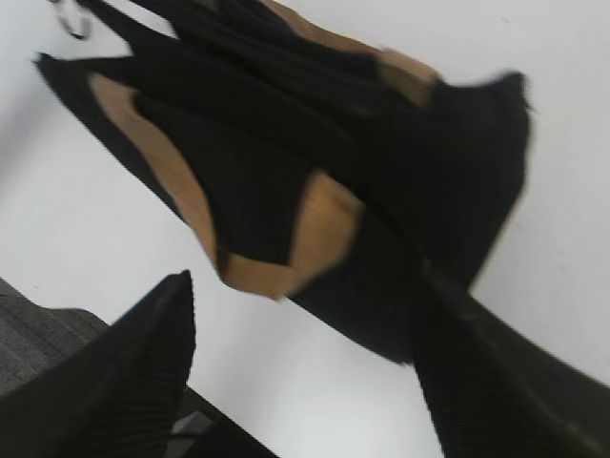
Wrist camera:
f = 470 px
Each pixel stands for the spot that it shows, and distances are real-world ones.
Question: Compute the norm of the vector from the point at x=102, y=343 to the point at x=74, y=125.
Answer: 435 millimeters

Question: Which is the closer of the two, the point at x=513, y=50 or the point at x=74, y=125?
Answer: The point at x=513, y=50

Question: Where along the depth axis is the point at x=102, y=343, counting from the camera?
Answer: 86 millimeters

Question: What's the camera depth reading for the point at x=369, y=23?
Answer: 410 millimeters

